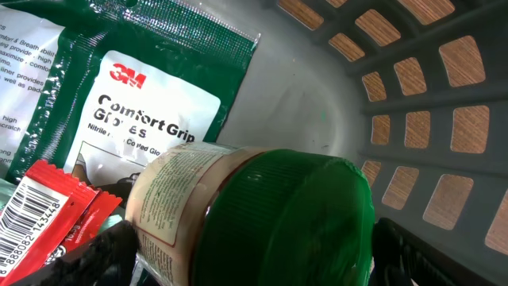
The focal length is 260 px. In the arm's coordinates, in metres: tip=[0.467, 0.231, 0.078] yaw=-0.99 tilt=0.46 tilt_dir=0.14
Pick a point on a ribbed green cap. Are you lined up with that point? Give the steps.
Ribbed green cap: at (286, 233)
Where the gripper would land: (252, 234)
Error right in the image ≈ 0.002 m
Error up in the image ≈ 0.013 m
Image right, in the arm's axes = (cos(yaw), sin(yaw)) = (cos(-0.99), sin(-0.99)) = (0.549, -0.836)
Image up, in the arm's axes = (-sin(yaw), cos(yaw)) = (0.836, 0.549)
Move = error right × image right + error up × image up = 0.002 × (0.549, -0.836) + 0.013 × (0.836, 0.549) = (0.012, 0.005) m
Goal = tip + move = (0.467, 0.231) + (0.012, 0.005) = (0.479, 0.236) m
Length of the move = √(0.012² + 0.005²) = 0.013 m
Lined up (within 0.02 m)? 0.013 < 0.02, so yes
